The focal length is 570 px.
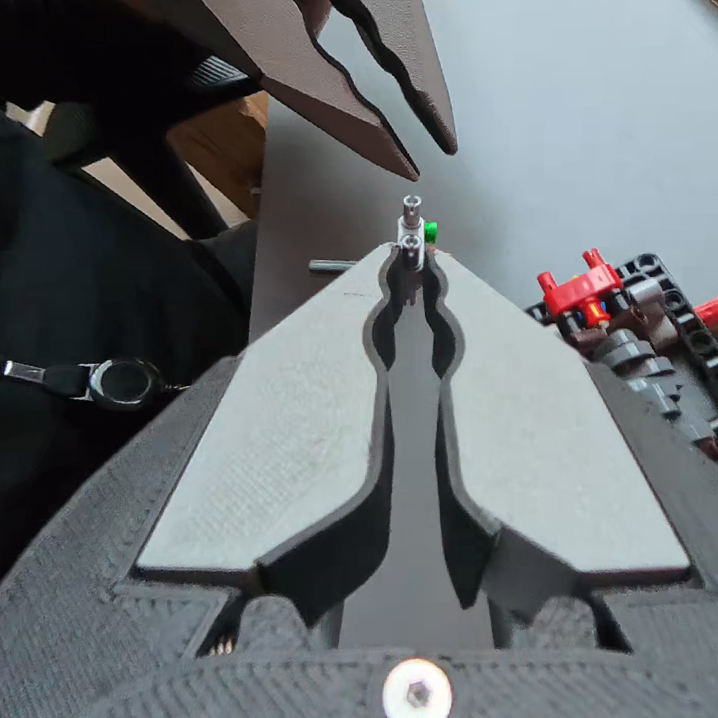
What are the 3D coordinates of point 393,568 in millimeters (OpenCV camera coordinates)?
(13, 68, 192)

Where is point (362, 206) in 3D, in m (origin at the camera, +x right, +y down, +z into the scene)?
(0.004, -0.073, 0.264)

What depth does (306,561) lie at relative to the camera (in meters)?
0.07

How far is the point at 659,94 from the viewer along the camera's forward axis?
0.21 meters

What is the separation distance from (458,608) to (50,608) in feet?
0.45

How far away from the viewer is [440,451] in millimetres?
87

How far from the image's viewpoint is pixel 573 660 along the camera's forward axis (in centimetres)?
5.3

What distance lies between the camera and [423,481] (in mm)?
198

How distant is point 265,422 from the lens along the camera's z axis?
0.283ft

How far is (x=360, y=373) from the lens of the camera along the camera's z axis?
94 millimetres

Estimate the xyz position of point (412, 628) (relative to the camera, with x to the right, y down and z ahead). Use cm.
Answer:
(1.8, 8.2, 18.3)

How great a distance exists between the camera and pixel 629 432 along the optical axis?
80 millimetres

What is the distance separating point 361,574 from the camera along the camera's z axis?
78 millimetres
